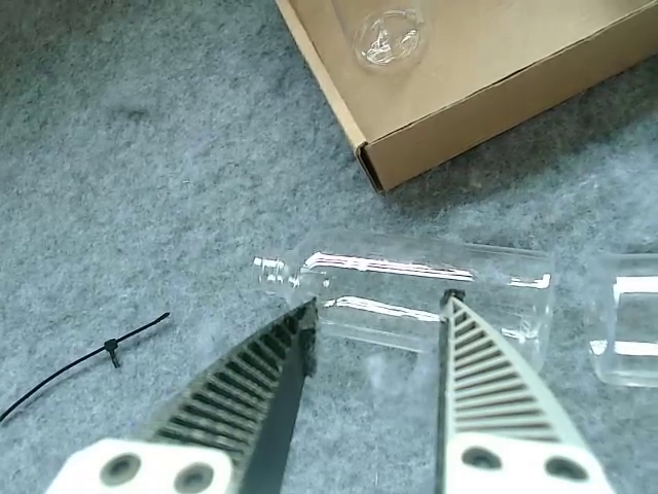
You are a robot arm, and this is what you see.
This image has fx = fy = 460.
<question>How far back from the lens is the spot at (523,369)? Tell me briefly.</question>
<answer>97 millimeters from the camera.</answer>
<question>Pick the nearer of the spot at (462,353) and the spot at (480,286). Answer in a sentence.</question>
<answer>That's the spot at (462,353).</answer>
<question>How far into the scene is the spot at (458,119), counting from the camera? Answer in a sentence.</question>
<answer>It's about 175 millimeters away.</answer>
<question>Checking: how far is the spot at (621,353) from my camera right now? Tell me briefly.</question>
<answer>Looks like 165 millimeters.</answer>
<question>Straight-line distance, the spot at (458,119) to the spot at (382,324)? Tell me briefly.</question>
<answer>~86 millimeters</answer>
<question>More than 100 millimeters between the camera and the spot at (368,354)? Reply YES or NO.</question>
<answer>YES</answer>
